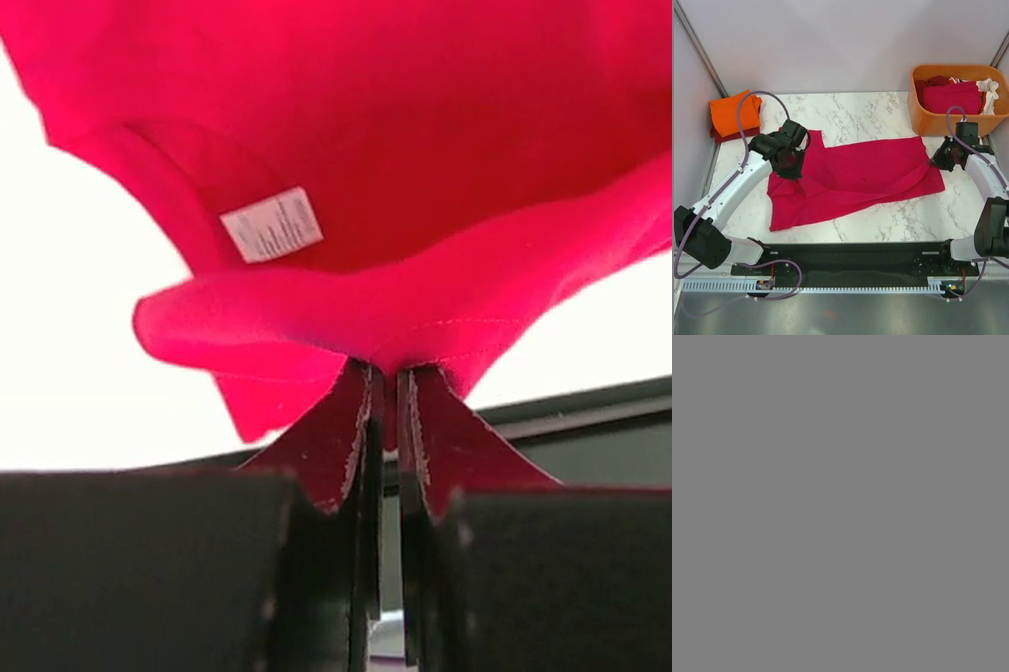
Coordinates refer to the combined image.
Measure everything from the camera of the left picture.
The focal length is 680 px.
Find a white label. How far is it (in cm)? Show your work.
Position in the image: (272, 225)
Edges: (233, 243), (313, 213)
Span in the image = sqrt((313 - 233)^2 + (243 - 213)^2) = 85 px
True span: about 4.0 cm
Distance = focal length * true span / span in the image = 680 * 4.0 / 85 = 32.0 cm
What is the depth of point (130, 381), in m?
0.352
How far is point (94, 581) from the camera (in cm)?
3.1
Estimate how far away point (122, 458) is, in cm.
37.8
